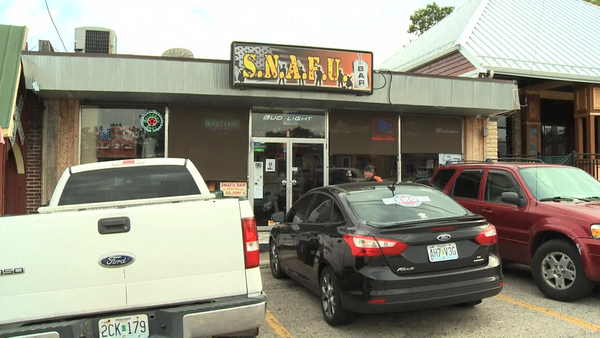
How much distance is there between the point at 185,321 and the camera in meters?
2.96

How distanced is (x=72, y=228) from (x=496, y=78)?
1257cm

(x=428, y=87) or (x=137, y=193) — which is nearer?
(x=137, y=193)

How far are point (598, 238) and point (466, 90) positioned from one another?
5.90 meters

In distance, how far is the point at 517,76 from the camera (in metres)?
12.4

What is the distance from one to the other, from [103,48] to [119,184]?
6892 mm

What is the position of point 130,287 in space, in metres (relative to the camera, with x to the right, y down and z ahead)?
(-1.19, 0.83, 3.00)

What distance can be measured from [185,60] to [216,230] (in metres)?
6.12

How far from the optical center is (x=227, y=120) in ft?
32.6

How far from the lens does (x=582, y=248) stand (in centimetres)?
499

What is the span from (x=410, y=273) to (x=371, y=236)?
19.7 inches

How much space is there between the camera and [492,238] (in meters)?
4.48

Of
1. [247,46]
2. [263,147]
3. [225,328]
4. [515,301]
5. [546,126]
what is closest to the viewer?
[225,328]

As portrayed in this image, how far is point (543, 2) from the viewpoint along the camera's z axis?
17625mm

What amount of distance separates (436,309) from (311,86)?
5.38 metres

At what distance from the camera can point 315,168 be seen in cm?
1055

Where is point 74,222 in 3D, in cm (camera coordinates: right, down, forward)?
(-155, 37, 294)

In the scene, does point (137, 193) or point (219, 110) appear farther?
point (219, 110)

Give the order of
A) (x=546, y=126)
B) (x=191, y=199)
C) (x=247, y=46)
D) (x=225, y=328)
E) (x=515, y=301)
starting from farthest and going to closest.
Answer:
(x=546, y=126), (x=247, y=46), (x=515, y=301), (x=191, y=199), (x=225, y=328)

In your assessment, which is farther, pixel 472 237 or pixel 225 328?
pixel 472 237

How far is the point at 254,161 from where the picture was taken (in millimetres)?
10141

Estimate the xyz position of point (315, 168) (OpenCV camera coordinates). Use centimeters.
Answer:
(39, -2, 1055)

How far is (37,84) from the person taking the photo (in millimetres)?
7930
